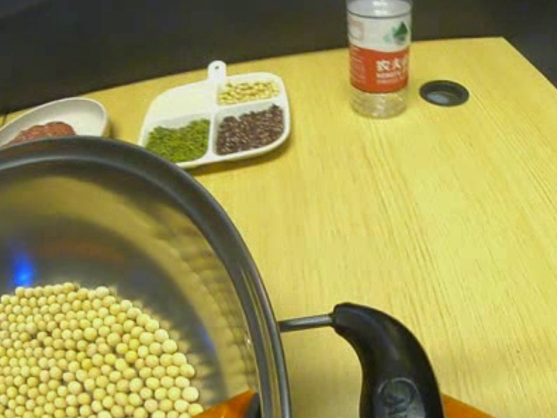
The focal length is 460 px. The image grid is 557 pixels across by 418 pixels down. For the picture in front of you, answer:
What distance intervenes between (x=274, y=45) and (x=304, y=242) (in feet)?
1.164

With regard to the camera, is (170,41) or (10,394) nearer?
(10,394)

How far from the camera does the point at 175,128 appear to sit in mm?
474

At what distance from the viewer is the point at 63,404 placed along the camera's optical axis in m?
0.178

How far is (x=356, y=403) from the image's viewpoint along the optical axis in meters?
0.244

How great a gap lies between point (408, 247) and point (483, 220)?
66mm

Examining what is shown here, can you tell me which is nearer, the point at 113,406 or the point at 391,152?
the point at 113,406

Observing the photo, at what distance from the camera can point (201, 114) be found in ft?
1.575

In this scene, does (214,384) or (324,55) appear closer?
(214,384)

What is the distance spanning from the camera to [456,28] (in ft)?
1.767

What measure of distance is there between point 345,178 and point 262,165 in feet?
0.271

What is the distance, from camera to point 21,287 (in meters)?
0.231

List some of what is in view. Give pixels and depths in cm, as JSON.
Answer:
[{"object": "wooden table", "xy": [552, 287], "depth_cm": 26.6}]

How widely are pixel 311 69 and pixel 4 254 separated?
439 millimetres

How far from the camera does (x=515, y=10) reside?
50.3 cm

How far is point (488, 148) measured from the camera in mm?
381

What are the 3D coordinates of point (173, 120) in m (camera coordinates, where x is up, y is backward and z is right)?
(0.110, -0.482, -0.117)

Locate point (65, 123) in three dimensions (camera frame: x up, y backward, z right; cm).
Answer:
(12.5, -53.1, -27.9)
